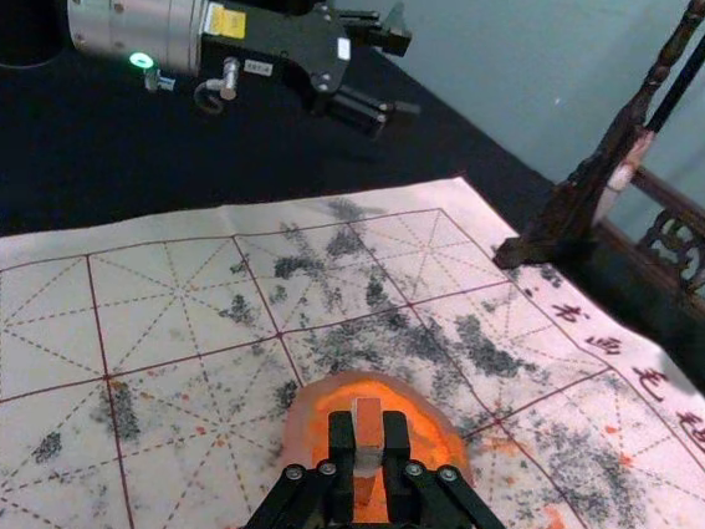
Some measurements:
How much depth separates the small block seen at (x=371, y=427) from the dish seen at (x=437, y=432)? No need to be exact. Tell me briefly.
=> Something like 101 millimetres.
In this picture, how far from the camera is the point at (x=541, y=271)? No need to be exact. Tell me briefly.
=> 404 millimetres, roughly.
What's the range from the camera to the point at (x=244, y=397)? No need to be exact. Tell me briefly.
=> 265 millimetres from the camera.
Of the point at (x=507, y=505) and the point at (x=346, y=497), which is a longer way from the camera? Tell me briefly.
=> It's the point at (x=507, y=505).
